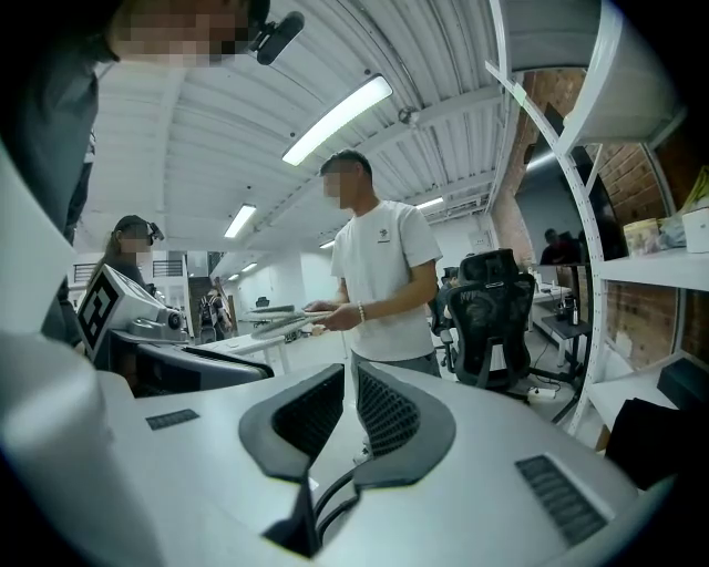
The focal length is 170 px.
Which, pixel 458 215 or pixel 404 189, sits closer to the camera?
pixel 404 189

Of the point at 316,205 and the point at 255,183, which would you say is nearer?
the point at 255,183

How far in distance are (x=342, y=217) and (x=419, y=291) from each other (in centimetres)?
395.2

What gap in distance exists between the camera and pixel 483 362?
0.795 m

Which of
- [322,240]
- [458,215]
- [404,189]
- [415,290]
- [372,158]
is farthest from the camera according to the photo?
[322,240]

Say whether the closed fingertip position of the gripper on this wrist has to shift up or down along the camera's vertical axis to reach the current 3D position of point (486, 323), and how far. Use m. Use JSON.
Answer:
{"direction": "down", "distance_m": 0.196}

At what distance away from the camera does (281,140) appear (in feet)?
5.152

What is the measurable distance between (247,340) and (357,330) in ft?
4.311

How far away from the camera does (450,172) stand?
8.562ft

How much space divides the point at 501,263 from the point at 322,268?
480.8 centimetres

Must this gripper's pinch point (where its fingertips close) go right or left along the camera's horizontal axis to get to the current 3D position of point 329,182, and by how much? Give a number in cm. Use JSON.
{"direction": "left", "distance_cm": 8.3}

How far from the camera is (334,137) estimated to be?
5.629 feet

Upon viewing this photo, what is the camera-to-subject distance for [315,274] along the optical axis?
4.962 meters

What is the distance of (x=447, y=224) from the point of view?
14.318 ft

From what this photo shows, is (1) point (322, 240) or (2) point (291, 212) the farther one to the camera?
(1) point (322, 240)

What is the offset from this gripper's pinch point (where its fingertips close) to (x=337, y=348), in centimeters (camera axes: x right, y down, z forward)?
(-28.3, 131.9, 316.7)

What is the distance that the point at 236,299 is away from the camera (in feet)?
16.399

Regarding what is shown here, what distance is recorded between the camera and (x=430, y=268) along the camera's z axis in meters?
0.551

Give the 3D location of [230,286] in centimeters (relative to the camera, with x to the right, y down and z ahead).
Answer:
(-415.6, 18.7, 508.3)

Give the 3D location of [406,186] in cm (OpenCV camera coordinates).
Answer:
(110.5, -191.8, 307.0)

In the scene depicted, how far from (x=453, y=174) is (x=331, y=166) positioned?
3338 millimetres

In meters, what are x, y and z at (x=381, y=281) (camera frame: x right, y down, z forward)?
(0.113, 0.004, 0.624)

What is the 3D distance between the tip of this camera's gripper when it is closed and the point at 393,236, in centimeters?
55.3

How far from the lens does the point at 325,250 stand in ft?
17.530

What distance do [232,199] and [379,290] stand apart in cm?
312.4

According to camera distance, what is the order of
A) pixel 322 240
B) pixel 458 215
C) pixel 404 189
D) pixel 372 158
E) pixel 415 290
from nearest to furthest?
pixel 415 290 → pixel 372 158 → pixel 404 189 → pixel 458 215 → pixel 322 240

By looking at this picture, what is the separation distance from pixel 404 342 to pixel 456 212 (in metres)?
4.789
